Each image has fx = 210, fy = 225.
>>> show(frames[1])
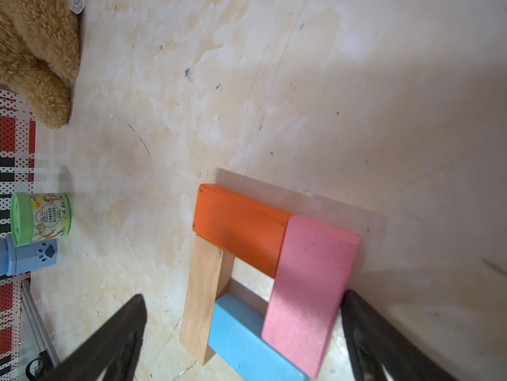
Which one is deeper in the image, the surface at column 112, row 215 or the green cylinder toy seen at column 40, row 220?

green cylinder toy seen at column 40, row 220

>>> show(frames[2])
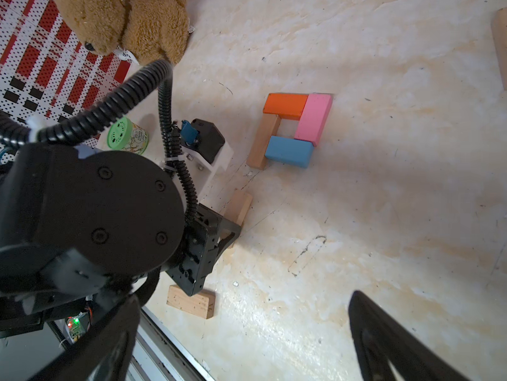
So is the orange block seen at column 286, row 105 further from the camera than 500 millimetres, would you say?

no

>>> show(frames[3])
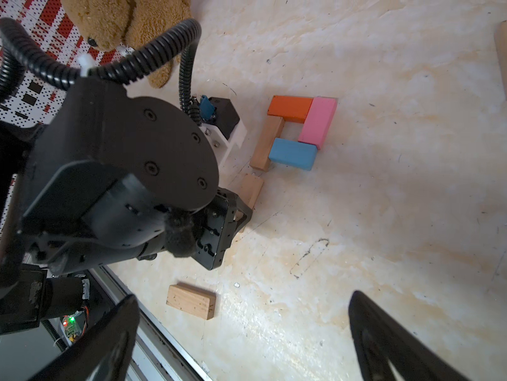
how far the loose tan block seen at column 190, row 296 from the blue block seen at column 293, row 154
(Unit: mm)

227

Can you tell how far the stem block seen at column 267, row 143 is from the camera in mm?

304

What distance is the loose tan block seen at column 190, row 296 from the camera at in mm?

290

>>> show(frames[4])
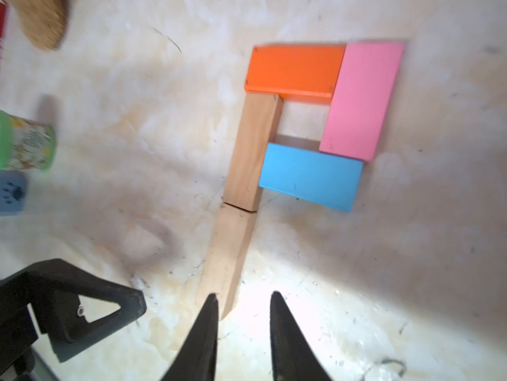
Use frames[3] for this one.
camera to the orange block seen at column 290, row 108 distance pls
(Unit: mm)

299

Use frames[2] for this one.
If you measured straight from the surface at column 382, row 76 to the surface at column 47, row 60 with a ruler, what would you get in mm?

714

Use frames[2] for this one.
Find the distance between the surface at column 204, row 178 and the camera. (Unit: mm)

208

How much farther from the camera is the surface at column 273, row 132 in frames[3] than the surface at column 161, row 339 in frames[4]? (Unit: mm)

118

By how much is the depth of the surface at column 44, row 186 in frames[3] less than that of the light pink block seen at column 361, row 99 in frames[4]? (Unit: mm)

51

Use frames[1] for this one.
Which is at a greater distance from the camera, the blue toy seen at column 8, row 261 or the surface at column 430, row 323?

blue toy seen at column 8, row 261

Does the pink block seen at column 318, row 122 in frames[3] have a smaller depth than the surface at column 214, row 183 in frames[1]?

no

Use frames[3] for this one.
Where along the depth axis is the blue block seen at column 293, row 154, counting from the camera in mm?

281

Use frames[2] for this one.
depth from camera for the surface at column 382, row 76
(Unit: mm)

265

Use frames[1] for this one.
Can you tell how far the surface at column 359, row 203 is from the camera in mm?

97

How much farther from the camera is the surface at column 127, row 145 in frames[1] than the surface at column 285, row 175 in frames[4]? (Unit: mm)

62

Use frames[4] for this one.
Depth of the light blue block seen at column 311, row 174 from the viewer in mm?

133

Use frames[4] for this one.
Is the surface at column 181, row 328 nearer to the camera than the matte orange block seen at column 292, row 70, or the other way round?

matte orange block seen at column 292, row 70

